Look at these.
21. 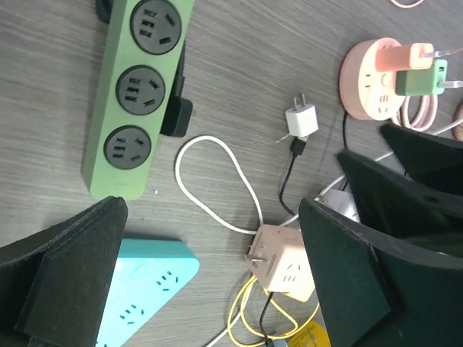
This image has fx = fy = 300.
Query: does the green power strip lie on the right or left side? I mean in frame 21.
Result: left
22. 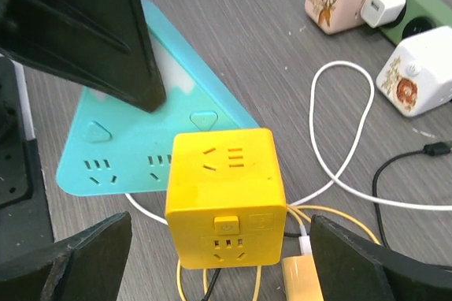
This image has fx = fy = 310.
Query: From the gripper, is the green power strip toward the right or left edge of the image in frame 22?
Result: right
